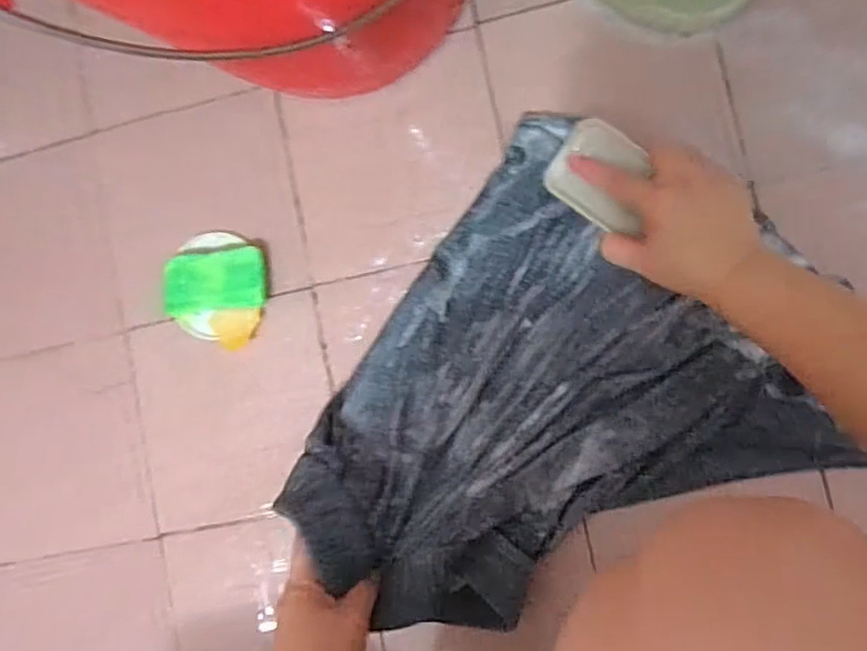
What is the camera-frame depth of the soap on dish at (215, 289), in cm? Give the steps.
Opposite edges: (223, 231), (223, 346)
True size across the view ~ 11.0 cm
Apparent size = 346 - 231 = 115 px
Focal length ~ 600 px
Distance = focal length * true size / apparent size = 600 * 11.0 / 115 = 57.4 cm
